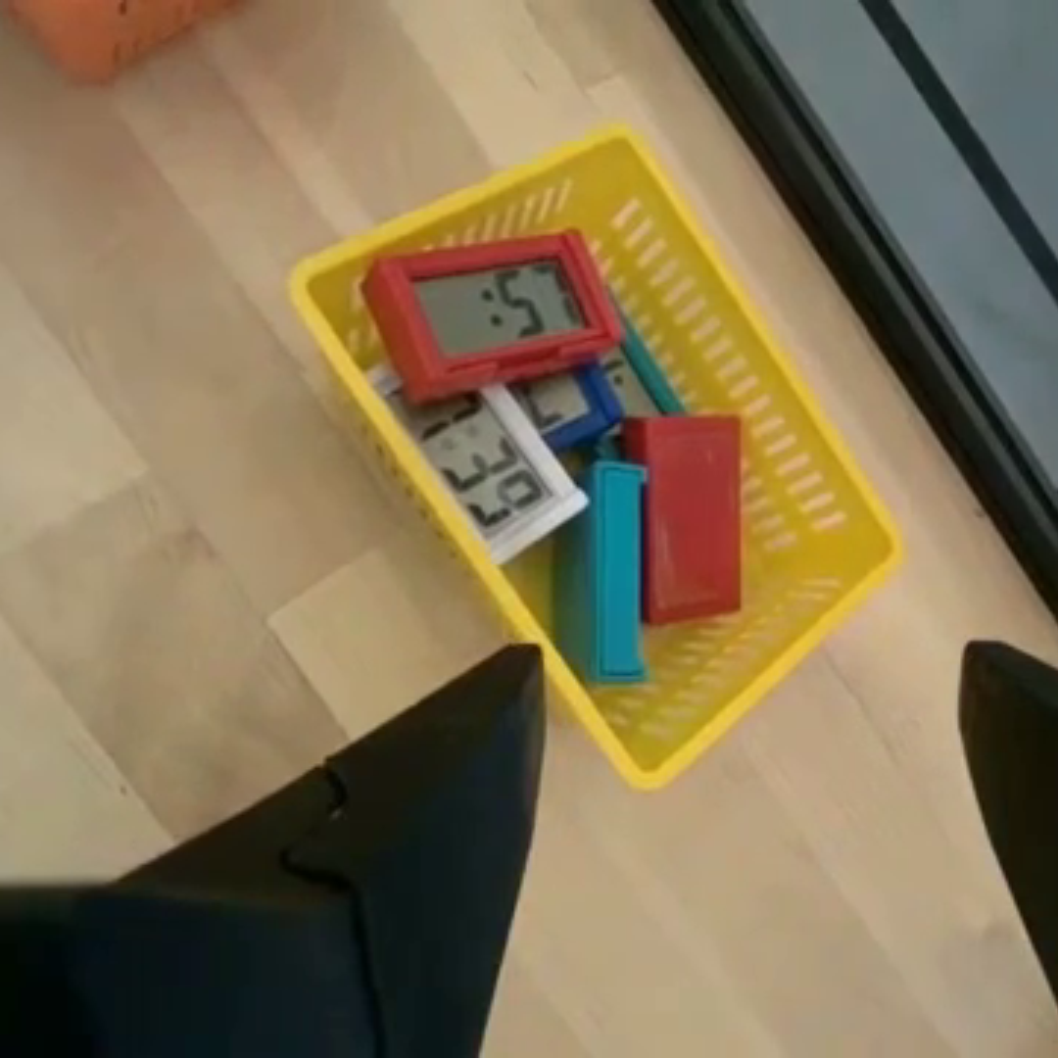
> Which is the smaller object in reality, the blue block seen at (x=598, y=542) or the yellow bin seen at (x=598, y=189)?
blue block
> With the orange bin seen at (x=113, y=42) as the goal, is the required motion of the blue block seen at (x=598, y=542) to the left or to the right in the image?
left
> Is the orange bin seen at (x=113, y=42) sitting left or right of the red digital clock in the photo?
left
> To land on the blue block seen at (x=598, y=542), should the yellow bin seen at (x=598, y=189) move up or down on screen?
down
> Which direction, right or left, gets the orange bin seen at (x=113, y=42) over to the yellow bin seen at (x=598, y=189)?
right
